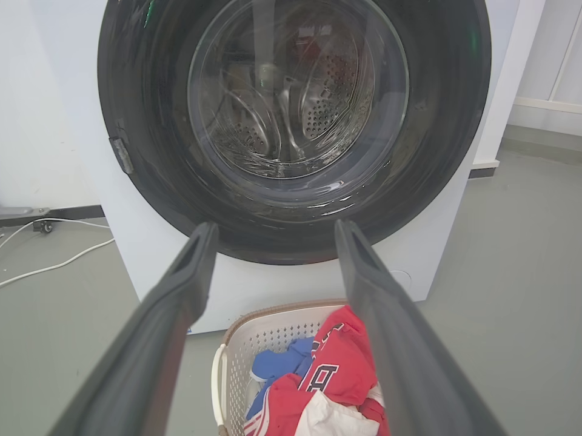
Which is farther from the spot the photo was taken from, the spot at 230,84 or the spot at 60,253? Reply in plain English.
It would be the spot at 60,253.
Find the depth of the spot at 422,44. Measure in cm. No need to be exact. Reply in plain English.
The spot at 422,44 sits about 36 centimeters away.
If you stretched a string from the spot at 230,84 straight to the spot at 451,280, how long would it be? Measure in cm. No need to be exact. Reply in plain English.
Best guess: 72 centimeters.
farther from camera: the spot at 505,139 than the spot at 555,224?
Yep
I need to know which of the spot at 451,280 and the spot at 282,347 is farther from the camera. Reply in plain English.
The spot at 451,280 sits farther back.
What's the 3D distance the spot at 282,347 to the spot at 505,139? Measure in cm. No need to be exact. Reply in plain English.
Somewhere around 163 centimeters.
